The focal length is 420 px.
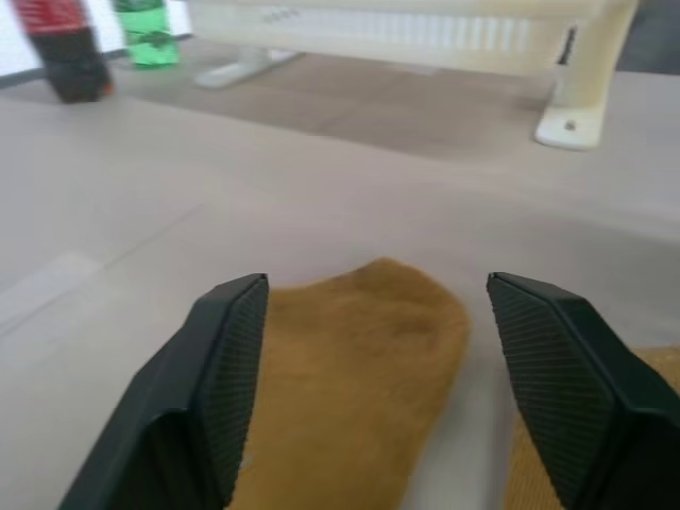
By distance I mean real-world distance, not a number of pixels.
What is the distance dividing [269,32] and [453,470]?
0.33 meters

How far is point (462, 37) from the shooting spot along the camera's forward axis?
264 millimetres

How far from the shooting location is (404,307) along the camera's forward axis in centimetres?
17.5

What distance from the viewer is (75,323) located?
0.588ft

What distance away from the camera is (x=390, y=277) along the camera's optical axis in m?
0.19

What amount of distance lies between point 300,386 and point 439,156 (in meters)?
0.22

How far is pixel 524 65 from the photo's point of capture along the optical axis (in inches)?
10.30

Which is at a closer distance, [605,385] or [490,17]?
[605,385]

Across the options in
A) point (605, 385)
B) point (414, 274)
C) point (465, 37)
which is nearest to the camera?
point (605, 385)

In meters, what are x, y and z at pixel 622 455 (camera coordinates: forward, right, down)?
(0.061, 0.041, 0.029)

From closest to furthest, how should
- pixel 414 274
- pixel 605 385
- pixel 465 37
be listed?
pixel 605 385
pixel 414 274
pixel 465 37

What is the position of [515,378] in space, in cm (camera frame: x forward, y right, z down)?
(9.1, 3.8, 2.7)

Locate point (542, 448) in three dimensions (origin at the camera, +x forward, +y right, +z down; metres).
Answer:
(0.077, 0.037, 0.036)

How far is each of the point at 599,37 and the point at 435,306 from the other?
278mm

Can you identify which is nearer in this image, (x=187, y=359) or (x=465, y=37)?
(x=187, y=359)

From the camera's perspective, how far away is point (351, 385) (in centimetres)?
14.4

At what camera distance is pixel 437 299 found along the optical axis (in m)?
0.18

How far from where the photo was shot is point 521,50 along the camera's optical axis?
10.03 inches

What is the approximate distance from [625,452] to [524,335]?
0.03 metres

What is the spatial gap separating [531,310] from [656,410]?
0.094 ft

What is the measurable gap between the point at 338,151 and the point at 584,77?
8.18 inches

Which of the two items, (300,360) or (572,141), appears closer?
(300,360)

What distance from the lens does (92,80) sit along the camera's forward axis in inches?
16.25
